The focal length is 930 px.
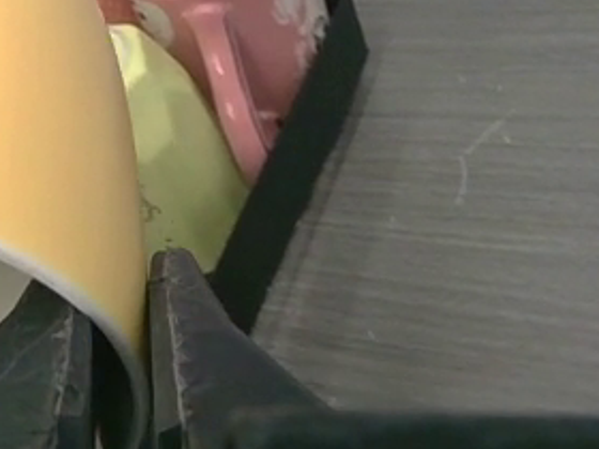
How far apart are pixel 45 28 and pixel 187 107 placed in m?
0.267

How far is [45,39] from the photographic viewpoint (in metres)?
0.131

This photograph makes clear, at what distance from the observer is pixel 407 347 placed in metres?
0.429

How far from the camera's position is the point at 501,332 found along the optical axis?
1.381ft

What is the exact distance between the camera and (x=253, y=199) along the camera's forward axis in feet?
1.341

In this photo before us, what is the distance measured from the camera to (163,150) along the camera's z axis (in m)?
0.392

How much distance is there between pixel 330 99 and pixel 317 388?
14.4 cm

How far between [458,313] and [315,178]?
96mm

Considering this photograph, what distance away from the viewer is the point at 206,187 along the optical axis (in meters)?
0.417

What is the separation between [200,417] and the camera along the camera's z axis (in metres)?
0.080

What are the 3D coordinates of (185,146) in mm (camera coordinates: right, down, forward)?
(-50, -34, 399)

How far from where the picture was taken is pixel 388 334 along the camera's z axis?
0.435 m

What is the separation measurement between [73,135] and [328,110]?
1.175ft

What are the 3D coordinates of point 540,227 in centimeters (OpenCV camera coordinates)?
(10.7, 0.1, 44.7)

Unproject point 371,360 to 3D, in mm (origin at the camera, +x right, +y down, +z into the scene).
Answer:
(30, 60, 429)

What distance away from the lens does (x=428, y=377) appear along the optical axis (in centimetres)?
41.8
